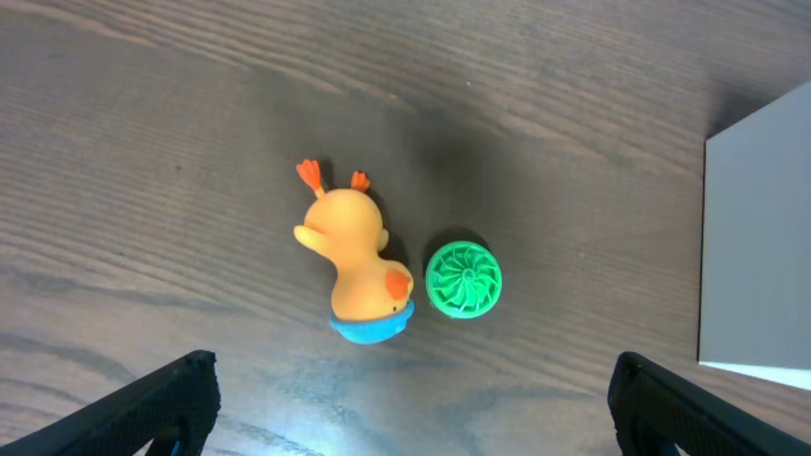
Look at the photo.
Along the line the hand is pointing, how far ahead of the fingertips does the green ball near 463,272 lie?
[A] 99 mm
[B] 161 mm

B

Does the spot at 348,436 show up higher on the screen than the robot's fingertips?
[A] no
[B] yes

A

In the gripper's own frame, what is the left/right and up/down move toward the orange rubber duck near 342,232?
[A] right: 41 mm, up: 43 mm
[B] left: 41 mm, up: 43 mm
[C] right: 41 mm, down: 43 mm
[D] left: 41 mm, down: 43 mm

D

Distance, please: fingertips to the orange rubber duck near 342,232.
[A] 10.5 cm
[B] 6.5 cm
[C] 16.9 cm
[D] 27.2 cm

C

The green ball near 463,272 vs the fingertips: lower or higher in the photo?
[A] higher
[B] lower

A

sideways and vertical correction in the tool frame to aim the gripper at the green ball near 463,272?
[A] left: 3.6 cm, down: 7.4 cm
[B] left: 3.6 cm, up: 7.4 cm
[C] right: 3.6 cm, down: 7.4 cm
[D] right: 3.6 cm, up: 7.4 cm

C

